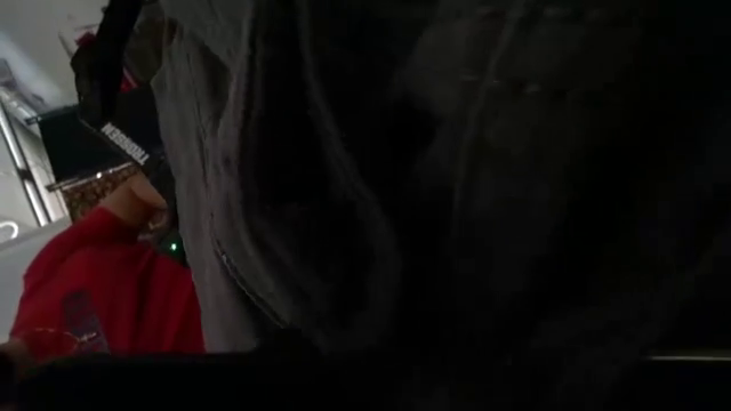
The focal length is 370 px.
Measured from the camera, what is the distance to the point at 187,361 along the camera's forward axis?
0.116ft
